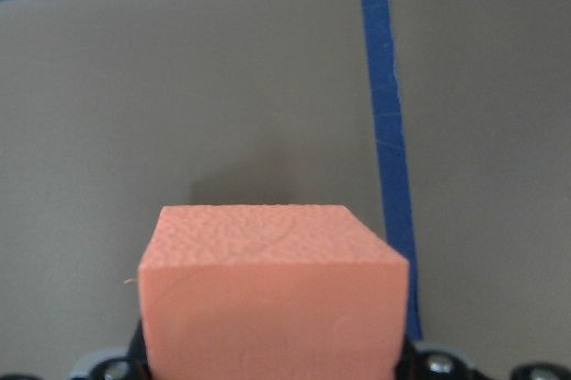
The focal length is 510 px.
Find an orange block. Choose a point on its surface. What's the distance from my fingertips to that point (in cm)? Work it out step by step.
Where the fingertips would meet: pixel (260, 316), depth ≈ 16.0 cm
Orange block: pixel (272, 298), depth ≈ 11.1 cm
Forward = object depth - fingertip depth = 11.1 - 16.0 = -4.9 cm
Right of the fingertips ≈ -0.1 cm
Down from the fingertips ≈ -2.2 cm
Distance = √(forward² + right² + down²) = √((-4.9)² + (-0.1)² + (-2.2)²) = 5.4 cm
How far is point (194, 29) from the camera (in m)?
0.186
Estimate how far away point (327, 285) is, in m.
0.111
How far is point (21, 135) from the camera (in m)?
0.191
